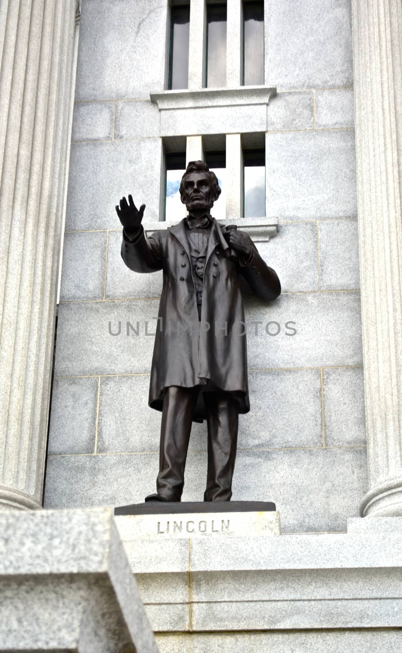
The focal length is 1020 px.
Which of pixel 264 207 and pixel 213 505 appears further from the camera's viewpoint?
pixel 264 207

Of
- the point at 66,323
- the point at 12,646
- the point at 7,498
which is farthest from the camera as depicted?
the point at 66,323

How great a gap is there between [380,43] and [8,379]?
5096mm

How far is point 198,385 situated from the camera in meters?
8.86

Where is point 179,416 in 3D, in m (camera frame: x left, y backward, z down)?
(0.19, -8.82, 0.78)

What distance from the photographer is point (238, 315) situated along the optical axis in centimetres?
930

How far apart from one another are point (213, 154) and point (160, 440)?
395 cm

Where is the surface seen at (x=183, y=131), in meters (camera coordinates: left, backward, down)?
(0.19, -11.17, -2.15)

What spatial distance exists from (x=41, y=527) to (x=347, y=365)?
642cm

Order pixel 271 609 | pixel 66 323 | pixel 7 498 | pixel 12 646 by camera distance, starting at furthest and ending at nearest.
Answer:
pixel 66 323
pixel 7 498
pixel 271 609
pixel 12 646

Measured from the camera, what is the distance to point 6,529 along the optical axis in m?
3.77

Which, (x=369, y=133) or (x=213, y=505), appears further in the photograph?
(x=369, y=133)

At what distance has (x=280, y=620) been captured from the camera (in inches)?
282

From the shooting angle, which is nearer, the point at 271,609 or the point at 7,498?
the point at 271,609

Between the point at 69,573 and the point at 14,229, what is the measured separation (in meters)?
6.35

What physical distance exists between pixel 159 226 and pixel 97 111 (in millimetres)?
1833

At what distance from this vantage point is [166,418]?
28.8 feet

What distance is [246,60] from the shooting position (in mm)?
11805

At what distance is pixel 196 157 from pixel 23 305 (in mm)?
2771

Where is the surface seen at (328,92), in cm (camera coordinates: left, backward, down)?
(-141, -1118, -258)

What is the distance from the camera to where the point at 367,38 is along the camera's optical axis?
10.6 m

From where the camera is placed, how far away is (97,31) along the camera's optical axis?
11.9 metres

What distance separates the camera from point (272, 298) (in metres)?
10.1
